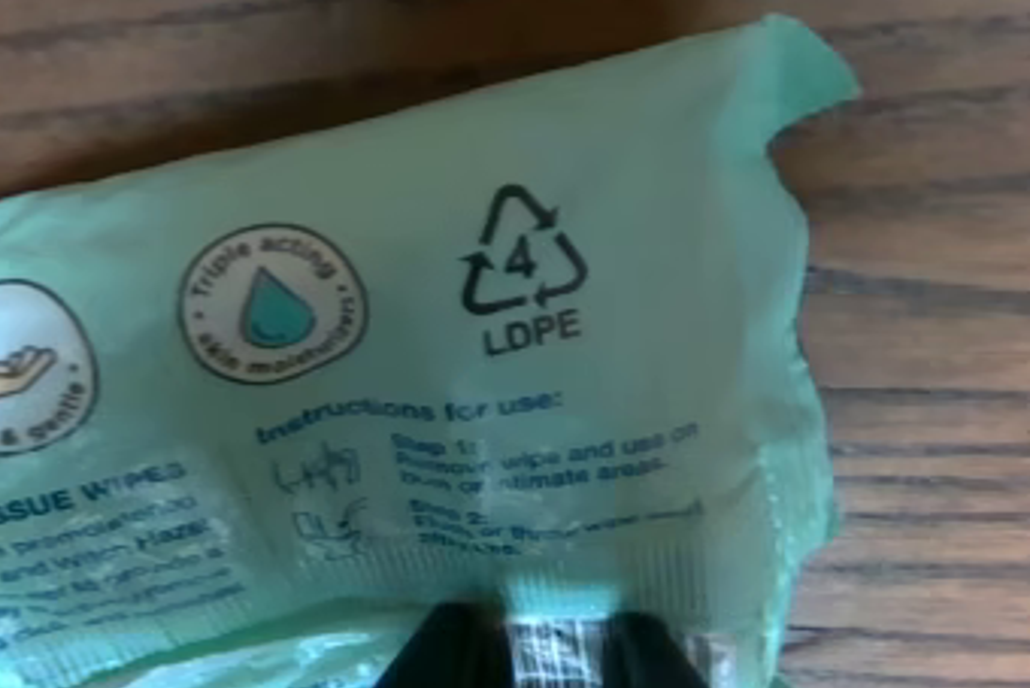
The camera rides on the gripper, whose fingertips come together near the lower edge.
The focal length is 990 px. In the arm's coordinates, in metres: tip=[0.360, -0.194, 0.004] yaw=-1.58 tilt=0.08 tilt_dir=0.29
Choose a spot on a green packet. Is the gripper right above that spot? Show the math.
Green packet: pixel (377, 365)
Where the gripper would land: (536, 657)
Gap right in the image ≈ -0.011 m
Gap up in the image ≈ 0.035 m
Image right, in the arm's axes = (cos(yaw), sin(yaw)) = (cos(-1.58), sin(-1.58)) = (-0.009, -1.000)
Image up, in the arm's axes = (-sin(yaw), cos(yaw)) = (1.000, -0.009)
Move = gap right * image right + gap up * image up = -0.011 * (-0.009, -1.000) + 0.035 * (1.000, -0.009) = (0.035, 0.011) m
Target = tip + move = (0.360, -0.194) + (0.035, 0.011) = (0.395, -0.183) m
Length of the move = sqrt(0.035^2 + 0.011^2) = 0.037 m
Lined up (within 0.02 m)? 0.037 >= 0.02, so no
